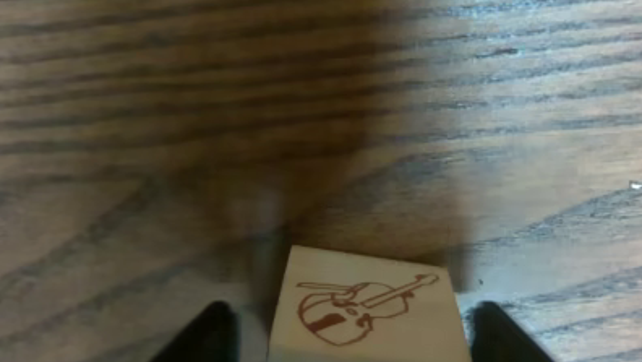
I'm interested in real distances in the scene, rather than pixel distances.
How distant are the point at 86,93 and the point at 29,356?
0.208ft

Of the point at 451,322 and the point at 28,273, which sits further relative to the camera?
the point at 28,273

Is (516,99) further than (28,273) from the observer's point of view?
No

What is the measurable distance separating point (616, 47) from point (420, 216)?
1.80 inches

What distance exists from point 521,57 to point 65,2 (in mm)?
80

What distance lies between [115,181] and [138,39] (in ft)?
0.09

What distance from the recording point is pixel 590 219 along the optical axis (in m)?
0.10

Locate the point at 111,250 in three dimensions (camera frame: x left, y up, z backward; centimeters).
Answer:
(4.2, -1.4, -10.9)

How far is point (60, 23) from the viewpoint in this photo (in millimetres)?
93

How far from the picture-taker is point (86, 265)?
0.11m

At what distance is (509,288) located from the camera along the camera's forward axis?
0.11 meters

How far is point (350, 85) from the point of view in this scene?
9.3 centimetres

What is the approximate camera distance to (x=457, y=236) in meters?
0.10

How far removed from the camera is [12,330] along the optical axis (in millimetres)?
119

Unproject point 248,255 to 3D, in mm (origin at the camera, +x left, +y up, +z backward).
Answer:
(14, -15, -107)

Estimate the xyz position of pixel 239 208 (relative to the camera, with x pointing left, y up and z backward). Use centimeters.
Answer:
(1.6, -0.5, -10.4)

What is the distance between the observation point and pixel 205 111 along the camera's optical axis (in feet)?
0.32

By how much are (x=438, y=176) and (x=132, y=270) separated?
6.5 centimetres

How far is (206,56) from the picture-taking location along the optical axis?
93mm

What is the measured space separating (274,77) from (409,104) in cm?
2.5
